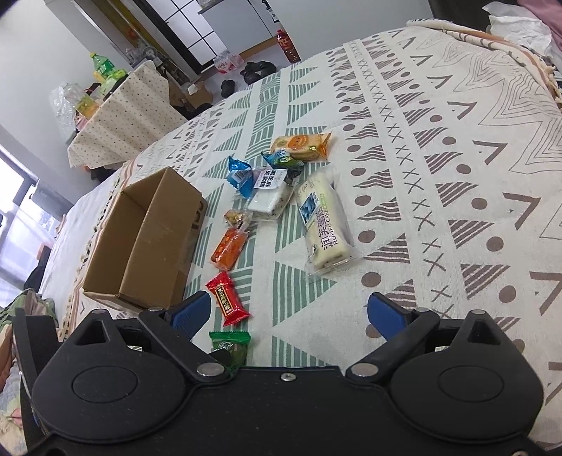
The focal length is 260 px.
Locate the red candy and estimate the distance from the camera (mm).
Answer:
(227, 298), 276 mm

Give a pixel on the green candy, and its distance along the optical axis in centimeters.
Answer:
[230, 346], 24.3 centimeters

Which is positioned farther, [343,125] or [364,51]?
[364,51]

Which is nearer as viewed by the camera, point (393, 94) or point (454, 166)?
point (454, 166)

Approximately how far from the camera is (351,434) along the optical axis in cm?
3.7

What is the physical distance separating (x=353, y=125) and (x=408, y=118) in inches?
3.15

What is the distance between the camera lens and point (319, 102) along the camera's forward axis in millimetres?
415

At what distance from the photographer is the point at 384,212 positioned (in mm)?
249

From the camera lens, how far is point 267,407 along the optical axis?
0.147 feet

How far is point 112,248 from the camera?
0.367 m

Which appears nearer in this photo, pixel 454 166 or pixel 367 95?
pixel 454 166

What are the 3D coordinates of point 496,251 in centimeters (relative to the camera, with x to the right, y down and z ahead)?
(17.6, 1.8, 16.9)

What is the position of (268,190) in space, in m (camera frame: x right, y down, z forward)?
(-0.024, -0.049, 0.316)

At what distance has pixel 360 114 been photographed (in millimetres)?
347

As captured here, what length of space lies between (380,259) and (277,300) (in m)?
0.109

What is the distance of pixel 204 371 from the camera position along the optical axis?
54 millimetres

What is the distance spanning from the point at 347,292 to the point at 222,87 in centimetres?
211.7

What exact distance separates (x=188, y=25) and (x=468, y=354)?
11.615ft

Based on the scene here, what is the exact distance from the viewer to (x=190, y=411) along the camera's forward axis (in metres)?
0.041
